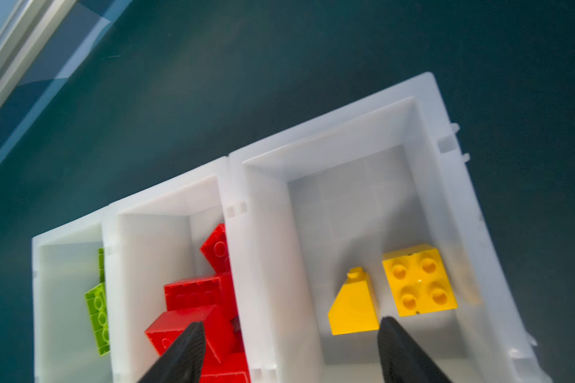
Would the four-stud brick at (418, 281) be in the half of this photo touching the neighbouring image if the neighbour went on the left?

no

Moving the four-stud brick at (418, 281) away from the photo's centre by pushing: which side is the pusher on, right or left?

left

